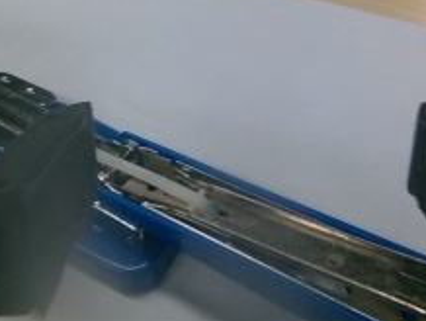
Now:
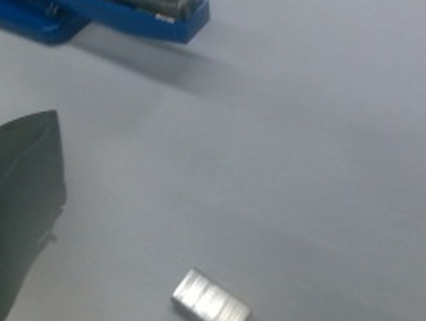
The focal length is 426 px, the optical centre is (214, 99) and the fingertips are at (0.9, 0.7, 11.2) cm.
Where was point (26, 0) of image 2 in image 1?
[97, 212]
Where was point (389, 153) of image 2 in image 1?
out of view
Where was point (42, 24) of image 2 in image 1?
[125, 261]
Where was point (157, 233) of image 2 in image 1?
out of view
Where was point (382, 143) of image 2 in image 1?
out of view
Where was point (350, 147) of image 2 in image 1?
out of view
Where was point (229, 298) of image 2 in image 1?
out of view
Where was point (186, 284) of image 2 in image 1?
out of view
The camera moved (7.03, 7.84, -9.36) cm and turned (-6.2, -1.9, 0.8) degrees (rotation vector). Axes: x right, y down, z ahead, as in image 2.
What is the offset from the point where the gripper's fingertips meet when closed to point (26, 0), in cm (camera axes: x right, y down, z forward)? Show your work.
Match in image 1: (97, 212)
Lens distortion: small
Without the rotation = (97, 212) rotated by (6.2, 1.9, -0.8) degrees = (116, 165)
Disparity in y = 165 - 0 = 165 px
Pixels from centre = 165 - 99 = 66 px
Depth = (focal length × move down - pixels from centre × move ahead) / disparity = (426 × 7.84 - 66 × (-9.36)) / 165 = (3339.84 - (-617.76)) / 165 = 3957.6 / 165 = 24.0 cm
Right of the camera = (x - centre x) × depth / focal length = (26 - 214) × 24.0 / 426 = -10.6 cm
Down from the camera = (y - centre y) × depth / focal length = (0 - 99) × 24.0 / 426 = -5.6 cm
From the fingertips = (right, down, depth) - fingertips = (-10.6, -5.6, 24.0) - (0.9, 0.7, 11.2) = (-11.5, -6.3, 12.8) cm
Between the fingers? no
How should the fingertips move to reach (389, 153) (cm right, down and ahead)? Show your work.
Match in image 1: out of view, so can't triangulate
Estimated depth ≈ 17.9 cm
Right of the camera = (x - centre x) × depth / focal length = (389 - 214) × 17.9 / 426 = 7.4 cm
Down from the camera = (y - centre y) × depth / focal length = (153 - 99) × 17.9 / 426 = 2.3 cm
From the fingertips = (right, down, depth) - fingertips = (7.4, 2.3, 17.9) - (0.9, 0.7, 11.2) = (6.5, 1.6, 6.7) cm
Between the fingers? no
